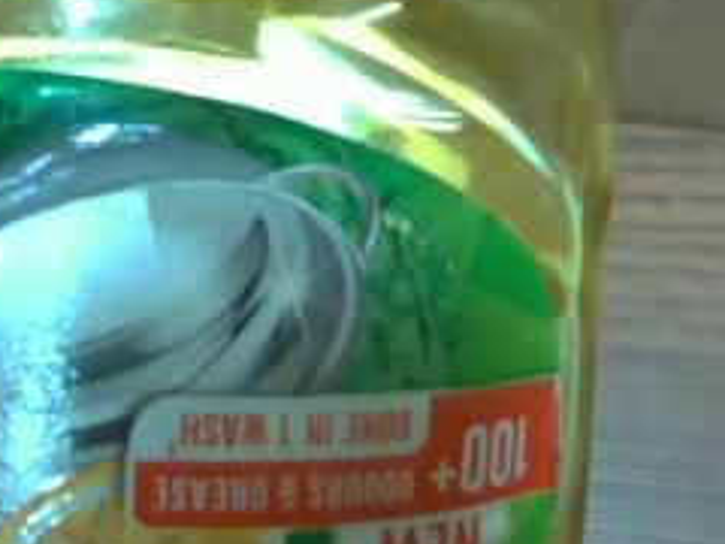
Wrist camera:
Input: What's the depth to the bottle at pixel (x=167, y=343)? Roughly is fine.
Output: The bottle at pixel (x=167, y=343) sits about 6 cm away.
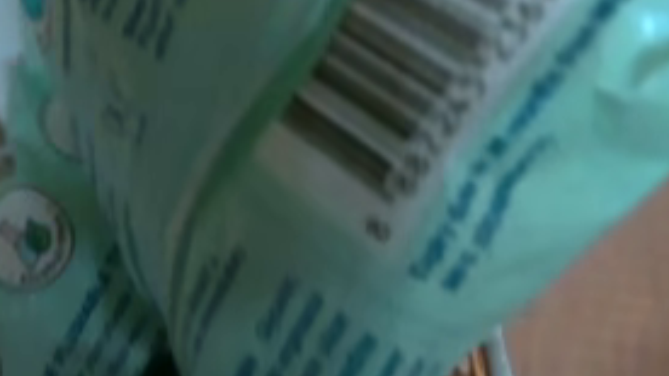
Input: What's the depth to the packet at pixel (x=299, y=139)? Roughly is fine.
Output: The packet at pixel (x=299, y=139) sits about 6 cm away.
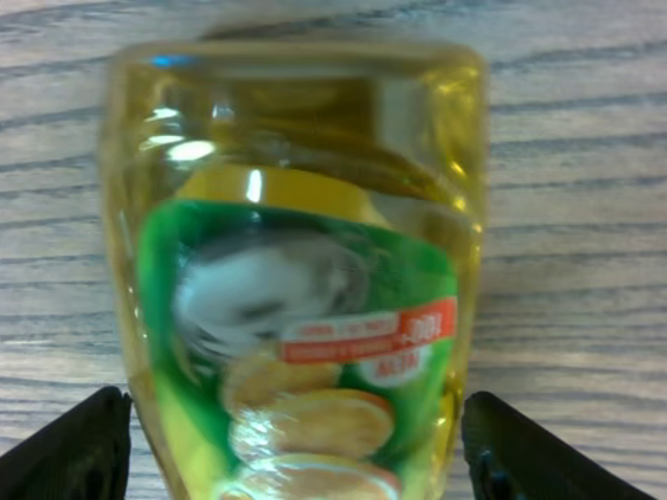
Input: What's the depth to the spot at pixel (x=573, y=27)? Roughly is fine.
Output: The spot at pixel (x=573, y=27) sits about 9 cm away.
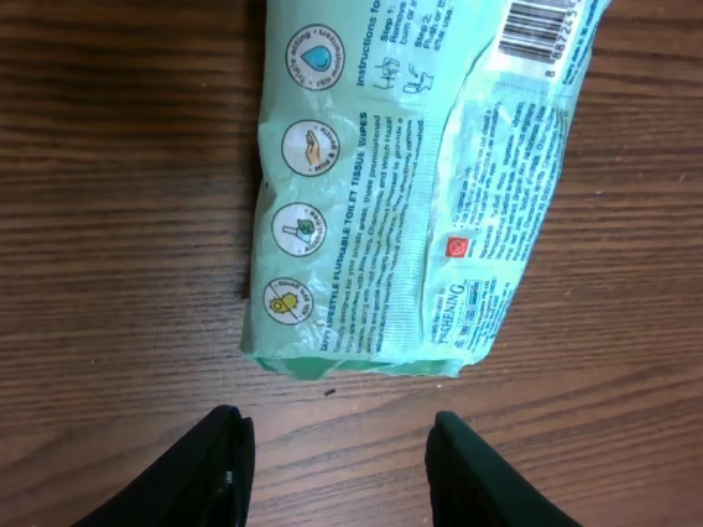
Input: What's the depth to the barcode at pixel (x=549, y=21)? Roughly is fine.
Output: The barcode at pixel (x=549, y=21) sits about 10 cm away.
